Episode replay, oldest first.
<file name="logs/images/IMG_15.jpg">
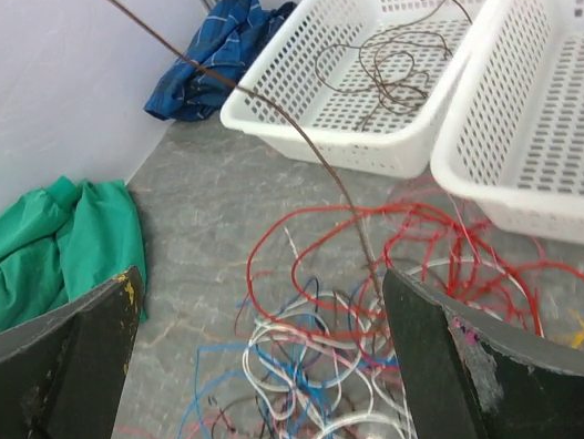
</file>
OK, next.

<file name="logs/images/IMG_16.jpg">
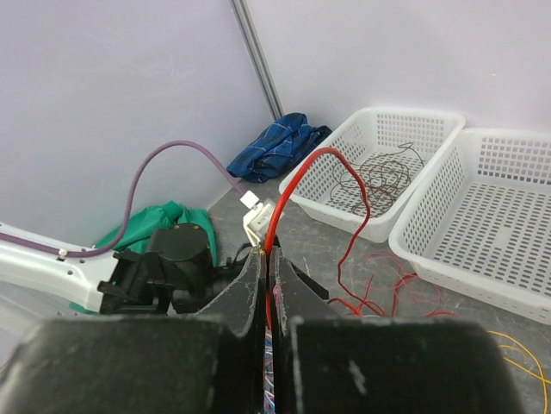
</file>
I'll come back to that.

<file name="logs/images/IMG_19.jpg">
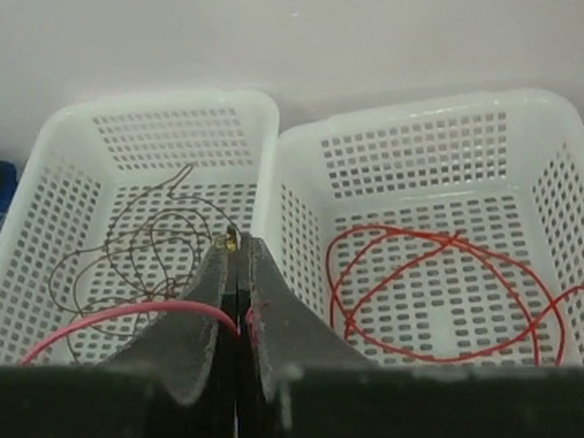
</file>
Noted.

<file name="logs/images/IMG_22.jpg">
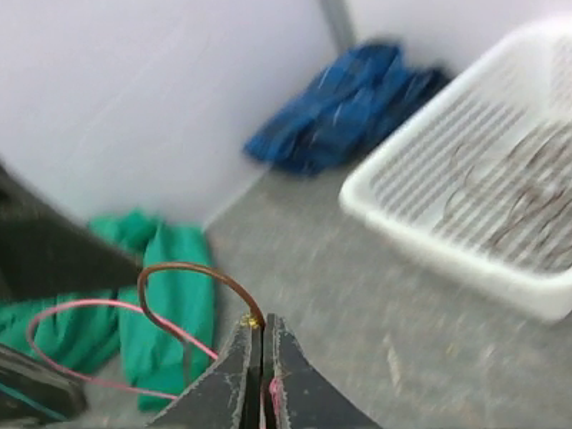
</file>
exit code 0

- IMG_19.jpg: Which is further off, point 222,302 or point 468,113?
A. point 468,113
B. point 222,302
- A. point 468,113
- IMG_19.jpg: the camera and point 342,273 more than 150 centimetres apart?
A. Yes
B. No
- B. No
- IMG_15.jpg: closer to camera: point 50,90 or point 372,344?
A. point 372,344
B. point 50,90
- A. point 372,344
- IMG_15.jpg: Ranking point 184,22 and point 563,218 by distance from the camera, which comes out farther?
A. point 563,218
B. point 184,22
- B. point 184,22
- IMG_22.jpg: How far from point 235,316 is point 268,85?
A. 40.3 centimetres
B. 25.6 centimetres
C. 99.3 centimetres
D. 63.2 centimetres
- A. 40.3 centimetres
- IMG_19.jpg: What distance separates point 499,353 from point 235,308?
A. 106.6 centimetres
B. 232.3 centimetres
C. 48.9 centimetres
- C. 48.9 centimetres
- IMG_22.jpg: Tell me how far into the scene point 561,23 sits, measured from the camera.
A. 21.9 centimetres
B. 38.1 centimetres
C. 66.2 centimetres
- C. 66.2 centimetres
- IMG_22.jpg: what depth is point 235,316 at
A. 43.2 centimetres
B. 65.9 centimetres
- B. 65.9 centimetres
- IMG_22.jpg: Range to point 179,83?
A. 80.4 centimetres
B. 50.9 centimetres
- A. 80.4 centimetres
